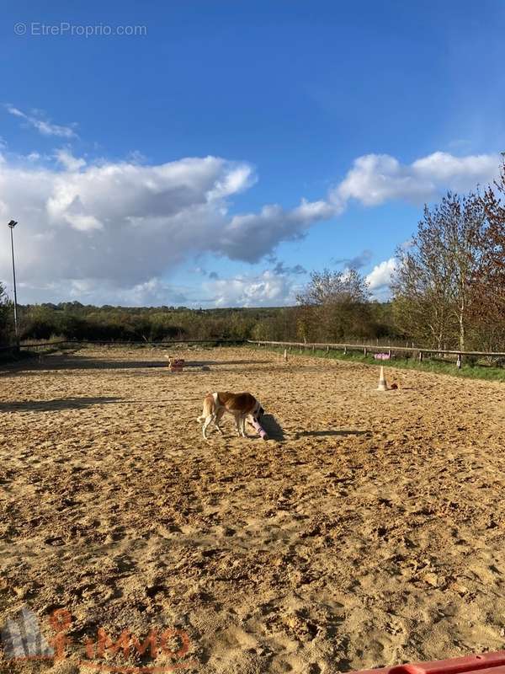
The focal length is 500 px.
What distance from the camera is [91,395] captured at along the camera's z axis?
51.5 ft

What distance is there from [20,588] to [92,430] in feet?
21.2

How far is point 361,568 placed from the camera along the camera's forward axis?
4191mm

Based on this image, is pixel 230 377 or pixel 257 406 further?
pixel 230 377

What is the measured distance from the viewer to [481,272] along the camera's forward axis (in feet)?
72.3

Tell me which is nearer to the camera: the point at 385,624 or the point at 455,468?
the point at 385,624

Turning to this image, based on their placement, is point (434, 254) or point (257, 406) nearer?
point (257, 406)

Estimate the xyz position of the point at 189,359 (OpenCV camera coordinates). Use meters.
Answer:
(-4.23, 1.50, 33.69)

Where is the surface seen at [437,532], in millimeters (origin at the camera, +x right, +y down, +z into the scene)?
(1826, 1925, 4938)

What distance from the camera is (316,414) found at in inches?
465

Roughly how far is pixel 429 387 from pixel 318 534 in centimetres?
1321

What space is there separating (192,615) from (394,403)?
11.1 m

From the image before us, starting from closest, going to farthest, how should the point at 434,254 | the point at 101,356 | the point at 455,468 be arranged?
1. the point at 455,468
2. the point at 434,254
3. the point at 101,356

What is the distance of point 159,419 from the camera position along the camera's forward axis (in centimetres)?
1123

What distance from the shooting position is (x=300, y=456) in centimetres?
800

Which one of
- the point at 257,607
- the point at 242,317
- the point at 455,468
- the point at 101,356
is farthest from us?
the point at 242,317

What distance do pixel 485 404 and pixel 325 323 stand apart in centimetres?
2789

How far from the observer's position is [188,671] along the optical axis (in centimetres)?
290

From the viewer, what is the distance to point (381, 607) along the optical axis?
11.8ft

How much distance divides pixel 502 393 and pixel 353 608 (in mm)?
13532

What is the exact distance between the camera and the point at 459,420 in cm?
1099

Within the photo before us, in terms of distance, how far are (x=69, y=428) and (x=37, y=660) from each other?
25.7 ft

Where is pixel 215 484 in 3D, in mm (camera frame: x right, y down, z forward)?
(-489, 1927, 6520)
